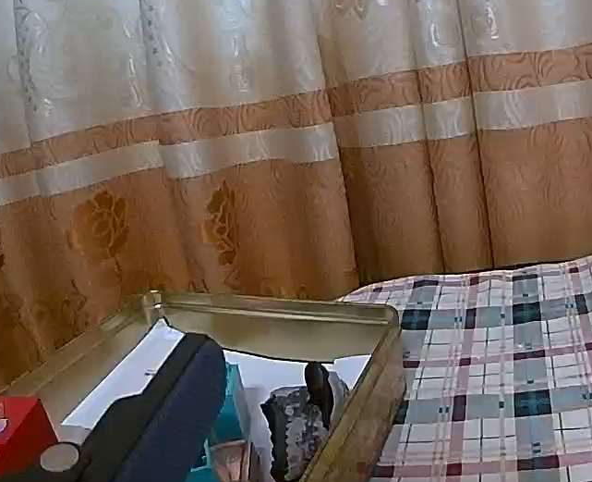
Tell me if pixel (197,193) is farther away than pixel (549,242).
[A] Yes [B] No
[A]

Compute the depth of pixel (441,82) in camera coordinates.
[A] 102.8 centimeters [B] 69.9 centimeters [C] 47.5 centimeters
[C]

depth of pixel (312,119)
[A] 82.9 centimeters [B] 32.7 centimeters [C] 132.1 centimeters [D] 52.1 centimeters
[D]

Is pixel (293,202) nearer than 41 centimeters to the camera or not?
[A] Yes [B] No
[B]

Between pixel (549,242) and pixel (441,82), what's the distance?
[A] 9.3 centimeters [B] 17.6 centimeters
[B]

In this picture, how far from the camera is pixel (439,90)?
[A] 47.8 centimeters [B] 102.8 centimeters
[A]

Give me the range from the camera to pixel (315,104).
[A] 91.5 centimeters [B] 51.6 centimeters
[B]

